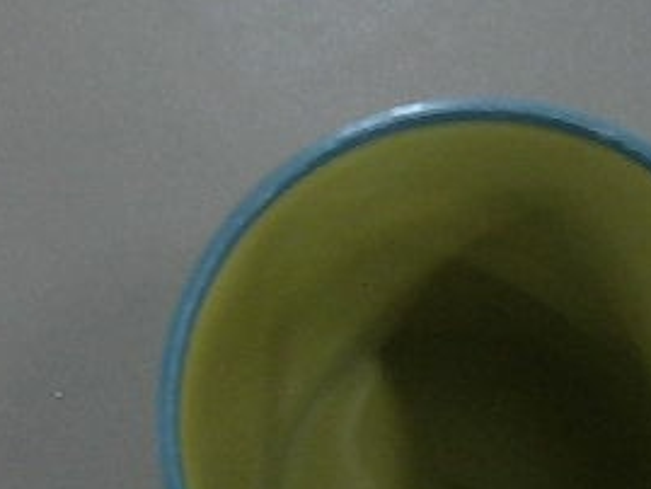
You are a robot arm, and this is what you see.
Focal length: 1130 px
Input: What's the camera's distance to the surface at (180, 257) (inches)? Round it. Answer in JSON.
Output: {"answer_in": 10}
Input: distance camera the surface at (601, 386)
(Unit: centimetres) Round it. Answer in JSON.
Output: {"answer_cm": 21}
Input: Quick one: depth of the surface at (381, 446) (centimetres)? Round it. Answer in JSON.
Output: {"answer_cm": 23}
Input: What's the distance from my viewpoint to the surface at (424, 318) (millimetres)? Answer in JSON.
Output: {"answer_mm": 222}
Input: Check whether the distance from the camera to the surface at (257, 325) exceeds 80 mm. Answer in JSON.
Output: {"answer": true}
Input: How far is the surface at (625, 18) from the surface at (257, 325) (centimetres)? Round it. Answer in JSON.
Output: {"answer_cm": 14}
